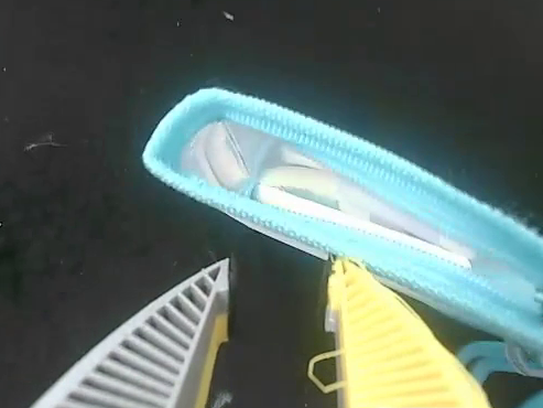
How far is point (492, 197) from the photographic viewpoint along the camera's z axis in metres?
0.364

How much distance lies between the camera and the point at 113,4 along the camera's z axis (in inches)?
17.80

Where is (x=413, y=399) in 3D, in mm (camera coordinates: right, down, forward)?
(24, 33, 85)

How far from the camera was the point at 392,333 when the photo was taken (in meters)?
0.102

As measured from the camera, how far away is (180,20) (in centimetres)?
44.5

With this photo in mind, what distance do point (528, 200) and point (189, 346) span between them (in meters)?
0.333

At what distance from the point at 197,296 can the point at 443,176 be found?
291 mm

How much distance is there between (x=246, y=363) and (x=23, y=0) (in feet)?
1.236

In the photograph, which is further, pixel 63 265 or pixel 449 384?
pixel 63 265

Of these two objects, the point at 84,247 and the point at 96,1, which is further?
the point at 96,1

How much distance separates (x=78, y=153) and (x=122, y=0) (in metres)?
0.172

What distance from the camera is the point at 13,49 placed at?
0.419 m

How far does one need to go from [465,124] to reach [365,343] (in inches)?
13.42

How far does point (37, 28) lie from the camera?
433mm

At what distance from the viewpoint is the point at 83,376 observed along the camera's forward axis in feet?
0.293

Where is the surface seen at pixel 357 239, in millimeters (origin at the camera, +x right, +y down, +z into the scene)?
(24, 10, 137)

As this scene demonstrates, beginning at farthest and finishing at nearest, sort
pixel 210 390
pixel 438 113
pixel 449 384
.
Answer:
1. pixel 438 113
2. pixel 210 390
3. pixel 449 384

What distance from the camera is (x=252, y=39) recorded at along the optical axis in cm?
43.7

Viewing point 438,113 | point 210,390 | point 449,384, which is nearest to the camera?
point 449,384

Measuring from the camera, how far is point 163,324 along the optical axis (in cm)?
10.7

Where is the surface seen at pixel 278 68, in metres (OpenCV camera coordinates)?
(0.006, -0.114, 0.421)

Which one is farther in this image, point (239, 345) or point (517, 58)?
point (517, 58)

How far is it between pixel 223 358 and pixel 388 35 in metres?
0.313
